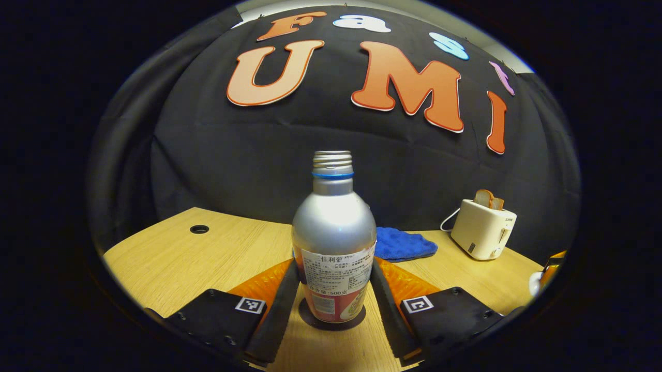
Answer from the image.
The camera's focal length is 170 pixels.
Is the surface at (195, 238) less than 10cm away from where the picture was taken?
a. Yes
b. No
b

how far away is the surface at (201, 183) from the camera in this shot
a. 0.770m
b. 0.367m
b

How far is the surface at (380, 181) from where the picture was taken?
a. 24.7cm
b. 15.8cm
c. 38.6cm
c

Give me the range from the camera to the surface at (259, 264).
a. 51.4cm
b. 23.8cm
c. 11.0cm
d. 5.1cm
b

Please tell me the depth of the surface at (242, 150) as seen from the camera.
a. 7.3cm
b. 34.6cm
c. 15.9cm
b

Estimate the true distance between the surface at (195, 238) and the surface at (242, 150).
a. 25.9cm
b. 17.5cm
a

